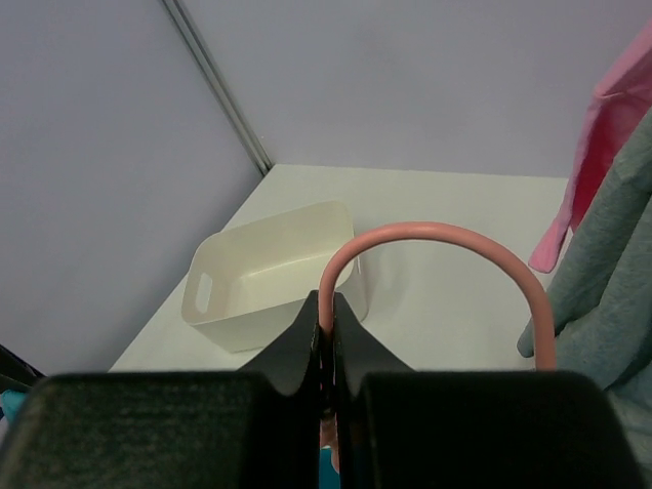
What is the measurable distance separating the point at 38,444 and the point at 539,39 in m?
0.69

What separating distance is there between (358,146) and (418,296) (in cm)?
39.3

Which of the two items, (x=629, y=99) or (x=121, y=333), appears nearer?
(x=629, y=99)

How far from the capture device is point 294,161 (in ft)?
3.40

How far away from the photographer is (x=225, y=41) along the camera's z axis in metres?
0.83

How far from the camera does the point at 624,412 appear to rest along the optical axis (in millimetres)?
373

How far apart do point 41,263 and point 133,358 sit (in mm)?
237

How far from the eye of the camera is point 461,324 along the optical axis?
1.919 feet

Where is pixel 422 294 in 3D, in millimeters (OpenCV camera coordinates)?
(156, 81, 644)

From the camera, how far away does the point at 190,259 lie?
94.5 cm

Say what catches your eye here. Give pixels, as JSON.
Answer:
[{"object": "hanger", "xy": [435, 231]}]

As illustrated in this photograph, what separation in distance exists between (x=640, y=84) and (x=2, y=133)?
0.79 metres

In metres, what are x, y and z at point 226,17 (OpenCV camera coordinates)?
(-0.194, -0.441, 0.782)

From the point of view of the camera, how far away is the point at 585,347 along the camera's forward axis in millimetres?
327

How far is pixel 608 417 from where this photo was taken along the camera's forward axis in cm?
3.1

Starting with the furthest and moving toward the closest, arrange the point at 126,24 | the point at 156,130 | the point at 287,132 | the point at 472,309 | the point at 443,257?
the point at 287,132 > the point at 156,130 > the point at 126,24 > the point at 443,257 > the point at 472,309

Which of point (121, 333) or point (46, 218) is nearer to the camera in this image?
point (46, 218)

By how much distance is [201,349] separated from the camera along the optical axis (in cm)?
73.1
